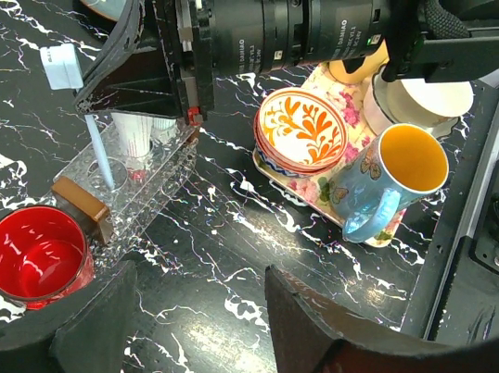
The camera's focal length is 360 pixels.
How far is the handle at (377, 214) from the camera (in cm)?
41.2
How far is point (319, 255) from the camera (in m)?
0.458
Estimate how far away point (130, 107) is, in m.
0.266
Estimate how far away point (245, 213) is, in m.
0.462
